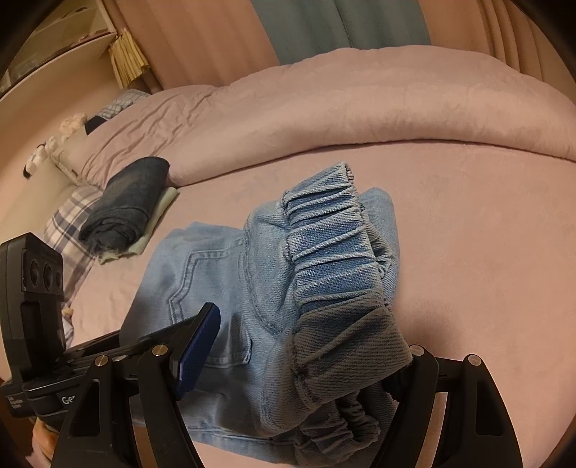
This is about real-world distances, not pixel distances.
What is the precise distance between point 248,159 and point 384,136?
21.9 cm

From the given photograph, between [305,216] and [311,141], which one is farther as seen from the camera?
[311,141]

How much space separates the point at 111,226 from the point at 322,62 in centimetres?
74.0

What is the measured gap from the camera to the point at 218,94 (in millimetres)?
712

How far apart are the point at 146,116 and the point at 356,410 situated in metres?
0.930

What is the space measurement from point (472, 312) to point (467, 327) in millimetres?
13

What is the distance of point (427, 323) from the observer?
0.415ft

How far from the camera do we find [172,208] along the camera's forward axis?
15.28 inches

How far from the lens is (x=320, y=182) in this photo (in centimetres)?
9.7

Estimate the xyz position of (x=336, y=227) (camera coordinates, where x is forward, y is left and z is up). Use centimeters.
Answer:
(9.0, -2.0, 0.7)

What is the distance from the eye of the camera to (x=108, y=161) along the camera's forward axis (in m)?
0.500

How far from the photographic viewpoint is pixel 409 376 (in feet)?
0.207

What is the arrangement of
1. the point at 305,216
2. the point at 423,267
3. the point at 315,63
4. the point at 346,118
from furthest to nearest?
the point at 315,63
the point at 346,118
the point at 423,267
the point at 305,216

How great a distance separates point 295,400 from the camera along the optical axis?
73 millimetres

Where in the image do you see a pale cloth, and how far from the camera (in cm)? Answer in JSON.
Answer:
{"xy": [158, 212], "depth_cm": 37.2}

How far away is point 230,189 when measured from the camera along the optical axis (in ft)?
1.113

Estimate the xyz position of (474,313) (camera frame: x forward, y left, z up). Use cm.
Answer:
(11.3, -13.4, -4.9)

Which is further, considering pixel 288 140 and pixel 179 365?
pixel 288 140
